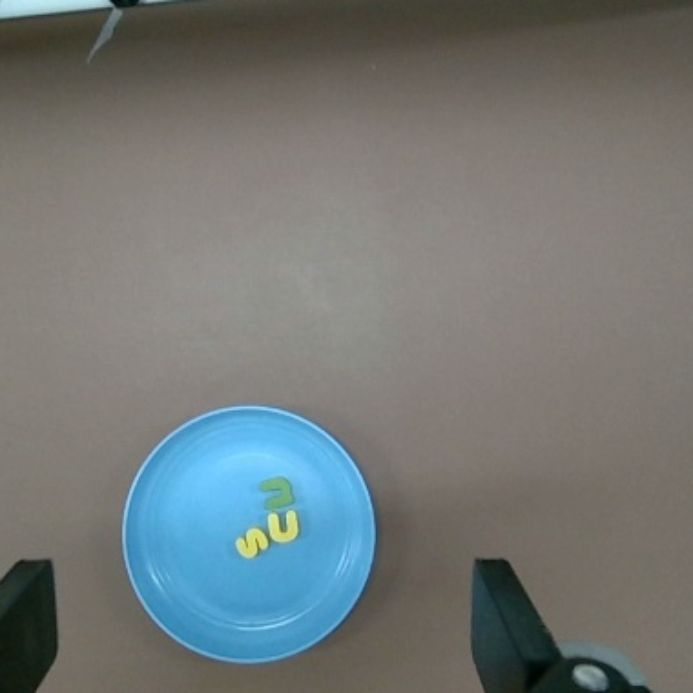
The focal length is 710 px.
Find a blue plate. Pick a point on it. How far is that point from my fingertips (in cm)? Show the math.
Where the fingertips would meet: at (266, 574), depth ≈ 16.4 cm
Blue plate: at (250, 476), depth ≈ 57.6 cm
Forward = object depth - fingertip depth = 57.6 - 16.4 = 41.2 cm
Right of the fingertips ≈ -3.8 cm
Down from the fingertips ≈ 7.6 cm
Distance = √(forward² + right² + down²) = √(41.2² + (-3.8)² + 7.6²) = 42.1 cm
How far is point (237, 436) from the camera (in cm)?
57.7
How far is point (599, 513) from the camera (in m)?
0.577
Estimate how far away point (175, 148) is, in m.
0.613
